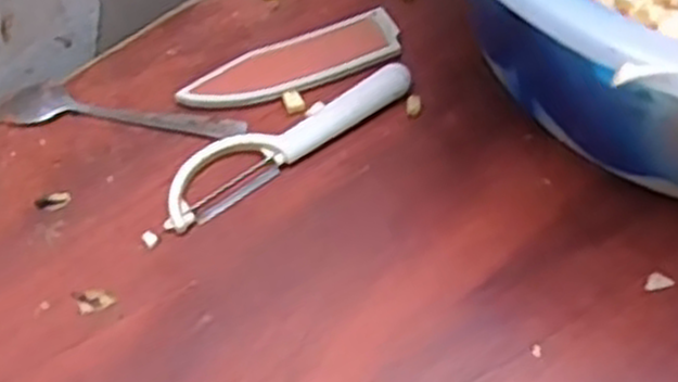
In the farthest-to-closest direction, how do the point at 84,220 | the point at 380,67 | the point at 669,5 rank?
the point at 380,67 → the point at 84,220 → the point at 669,5

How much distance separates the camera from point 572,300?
0.382m

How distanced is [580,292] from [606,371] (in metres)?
0.037

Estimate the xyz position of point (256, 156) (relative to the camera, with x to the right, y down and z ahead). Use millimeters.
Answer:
(-41, -17, 419)

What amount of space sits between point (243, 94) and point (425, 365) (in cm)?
17.0

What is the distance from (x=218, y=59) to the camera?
461 millimetres

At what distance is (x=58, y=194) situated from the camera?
16.32 inches

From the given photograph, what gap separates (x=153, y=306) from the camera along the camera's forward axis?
1.245 ft

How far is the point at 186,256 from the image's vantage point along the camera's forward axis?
392mm

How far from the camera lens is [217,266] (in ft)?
1.279

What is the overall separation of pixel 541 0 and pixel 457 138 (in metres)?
0.135

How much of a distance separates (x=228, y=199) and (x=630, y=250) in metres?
0.187

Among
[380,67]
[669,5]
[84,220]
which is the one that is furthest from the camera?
[380,67]

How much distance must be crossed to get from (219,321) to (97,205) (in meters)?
0.090

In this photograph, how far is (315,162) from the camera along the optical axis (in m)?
0.422

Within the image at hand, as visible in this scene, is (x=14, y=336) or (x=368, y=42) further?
(x=368, y=42)

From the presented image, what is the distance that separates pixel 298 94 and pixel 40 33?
0.156 metres

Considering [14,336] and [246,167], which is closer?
[14,336]

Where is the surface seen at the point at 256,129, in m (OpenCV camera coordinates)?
(-0.042, -0.031, 0.435)

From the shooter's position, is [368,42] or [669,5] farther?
[368,42]

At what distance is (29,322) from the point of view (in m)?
0.375

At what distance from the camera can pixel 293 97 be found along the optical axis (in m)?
0.442

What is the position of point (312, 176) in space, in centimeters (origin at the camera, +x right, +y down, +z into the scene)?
(-1.3, -0.7, 41.7)
